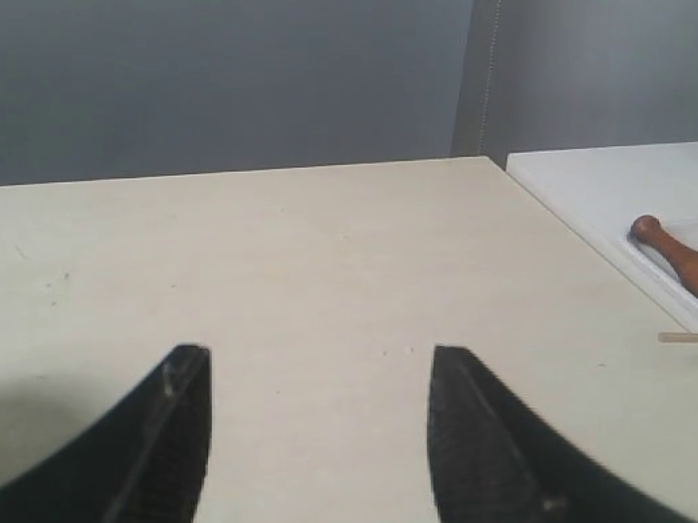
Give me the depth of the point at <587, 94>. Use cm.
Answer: roughly 109.9 cm
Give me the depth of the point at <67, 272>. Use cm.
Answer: roughly 52.2 cm
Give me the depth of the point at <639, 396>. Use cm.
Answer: roughly 43.7 cm
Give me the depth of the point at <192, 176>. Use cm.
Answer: roughly 68.1 cm
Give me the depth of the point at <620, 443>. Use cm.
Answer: roughly 40.3 cm
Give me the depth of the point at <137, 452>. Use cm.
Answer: roughly 8.1 cm
